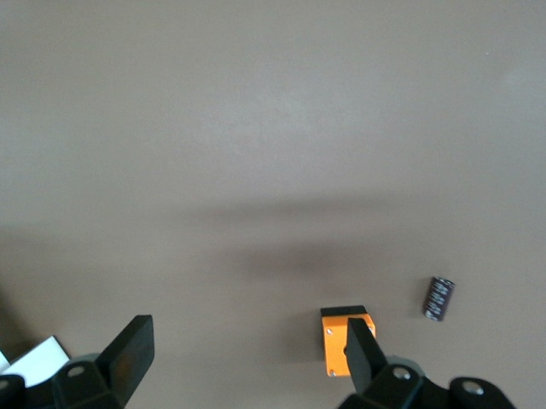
What distance is the small dark cylinder from the camera at (centimeters)? Roughly is fine. Tell me briefly.
=> 50 cm, roughly.
Can u tell how long the small dark cylinder is
Use centimeters. Roughly is fine. Tell me briefly.
=> Roughly 7 cm.
